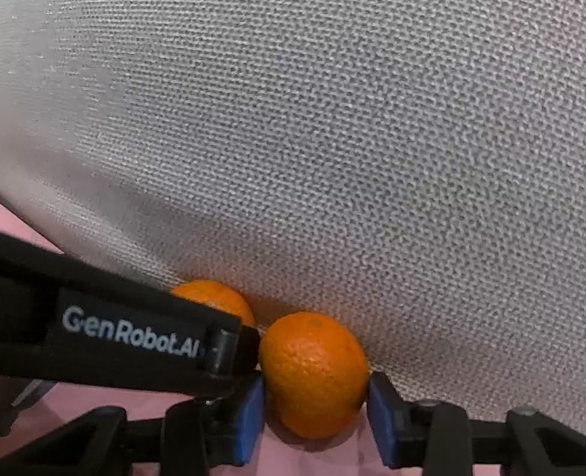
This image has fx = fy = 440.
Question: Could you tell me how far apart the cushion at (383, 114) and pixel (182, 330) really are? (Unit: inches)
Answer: about 3.1 inches

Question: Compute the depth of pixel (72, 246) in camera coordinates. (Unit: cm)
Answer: about 19.9 centimeters

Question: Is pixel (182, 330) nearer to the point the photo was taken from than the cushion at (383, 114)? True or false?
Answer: true

